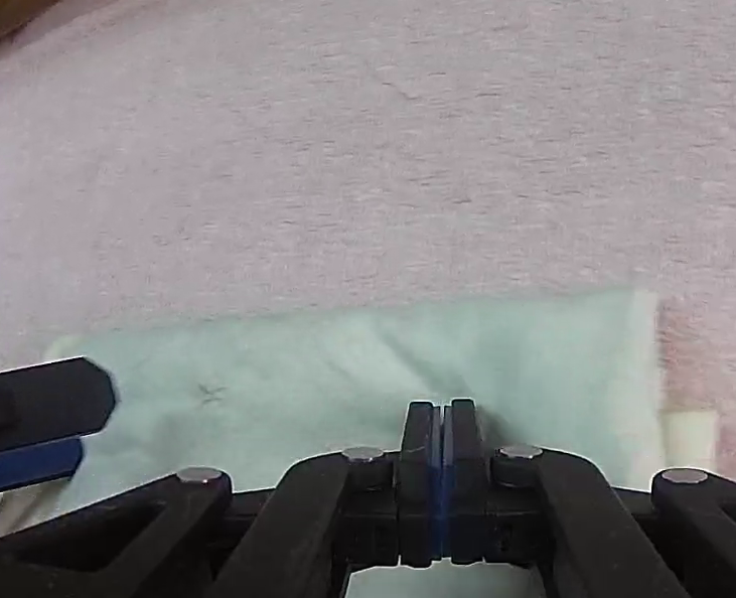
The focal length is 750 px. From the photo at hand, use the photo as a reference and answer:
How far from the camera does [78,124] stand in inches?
13.94

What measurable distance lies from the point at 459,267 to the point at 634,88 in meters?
0.07

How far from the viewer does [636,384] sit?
155 mm

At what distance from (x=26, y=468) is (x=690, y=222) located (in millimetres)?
195

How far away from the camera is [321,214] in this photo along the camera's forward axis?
25.0 cm

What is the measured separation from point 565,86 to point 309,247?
0.320 feet

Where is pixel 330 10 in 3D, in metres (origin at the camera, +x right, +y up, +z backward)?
(-0.016, 0.112, -0.279)

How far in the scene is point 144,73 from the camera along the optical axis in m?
0.34

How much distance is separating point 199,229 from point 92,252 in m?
0.07

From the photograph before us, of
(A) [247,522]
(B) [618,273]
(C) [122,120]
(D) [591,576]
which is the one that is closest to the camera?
(D) [591,576]

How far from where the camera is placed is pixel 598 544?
0.253ft

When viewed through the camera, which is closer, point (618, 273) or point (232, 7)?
point (618, 273)

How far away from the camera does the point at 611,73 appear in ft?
0.69

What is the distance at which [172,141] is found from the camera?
30.7 centimetres

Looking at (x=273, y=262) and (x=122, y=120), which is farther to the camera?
(x=122, y=120)

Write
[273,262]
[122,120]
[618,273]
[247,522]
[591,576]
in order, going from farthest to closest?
[122,120] > [273,262] > [618,273] > [247,522] > [591,576]

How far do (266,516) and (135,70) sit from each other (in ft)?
1.00

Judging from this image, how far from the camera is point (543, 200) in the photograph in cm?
20.9

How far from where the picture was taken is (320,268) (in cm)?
24.4

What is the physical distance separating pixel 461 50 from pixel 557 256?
0.284ft

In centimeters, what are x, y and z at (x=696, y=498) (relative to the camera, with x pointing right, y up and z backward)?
(4.1, -2.6, -8.6)

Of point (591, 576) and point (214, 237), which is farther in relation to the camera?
point (214, 237)

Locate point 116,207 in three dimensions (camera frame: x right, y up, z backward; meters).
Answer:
(-0.110, 0.038, -0.313)
